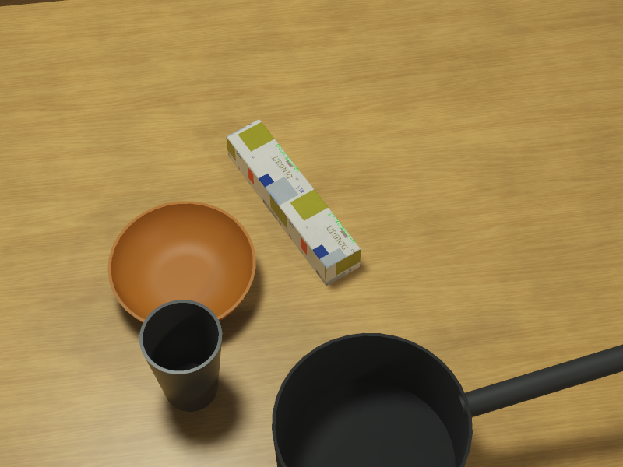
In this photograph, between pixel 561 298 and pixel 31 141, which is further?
pixel 31 141

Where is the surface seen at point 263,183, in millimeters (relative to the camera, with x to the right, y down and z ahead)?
(-48, -50, 1248)

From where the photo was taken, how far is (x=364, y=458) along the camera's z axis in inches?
44.59

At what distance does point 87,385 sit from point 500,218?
1.458ft

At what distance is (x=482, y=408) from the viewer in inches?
41.86

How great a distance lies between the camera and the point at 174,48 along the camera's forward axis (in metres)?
1.38

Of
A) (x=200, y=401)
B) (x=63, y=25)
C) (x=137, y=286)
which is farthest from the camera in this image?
(x=63, y=25)

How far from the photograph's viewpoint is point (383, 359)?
3.709 feet

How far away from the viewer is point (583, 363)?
3.479 ft

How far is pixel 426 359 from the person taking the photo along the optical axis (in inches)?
43.19

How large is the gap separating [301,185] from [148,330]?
242mm

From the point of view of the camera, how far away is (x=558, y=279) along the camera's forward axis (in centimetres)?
123.2

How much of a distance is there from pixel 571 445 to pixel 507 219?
0.809ft

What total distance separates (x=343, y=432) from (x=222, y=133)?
0.36m

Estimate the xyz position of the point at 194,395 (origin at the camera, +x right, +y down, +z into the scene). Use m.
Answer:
(-0.105, 0.145, 1.119)

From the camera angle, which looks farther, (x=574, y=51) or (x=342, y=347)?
(x=574, y=51)

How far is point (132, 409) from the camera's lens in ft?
3.81

